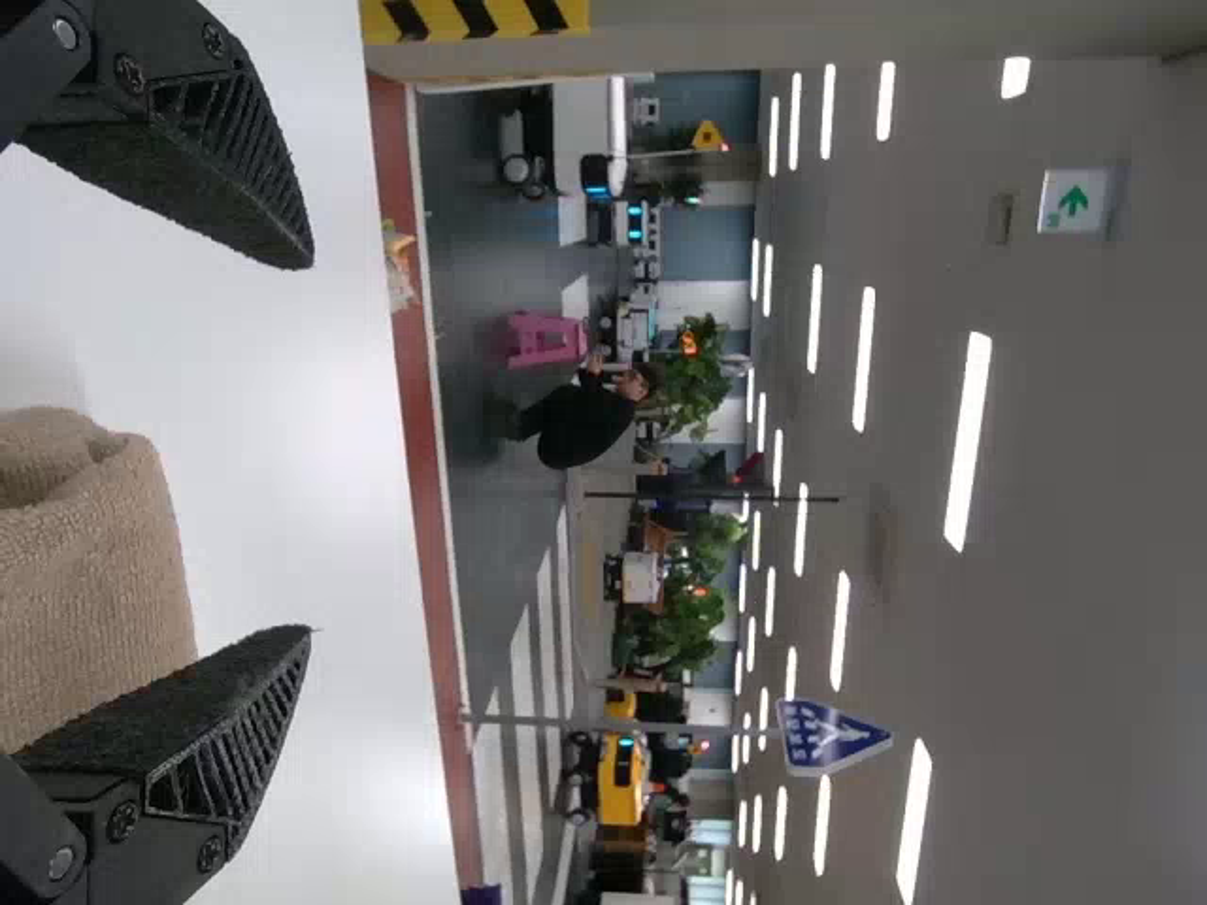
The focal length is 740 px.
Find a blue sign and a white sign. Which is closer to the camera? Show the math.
Blue sign: at (826, 740), depth: about 335.5 cm
White sign: at (1075, 206), depth: about 278.6 cm
Compare the depths: 278.6 < 335.5
Answer: white sign
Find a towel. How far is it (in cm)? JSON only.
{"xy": [95, 594], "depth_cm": 22.6}
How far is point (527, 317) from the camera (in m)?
4.610
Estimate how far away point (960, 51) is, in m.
2.392
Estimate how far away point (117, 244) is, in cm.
31.0
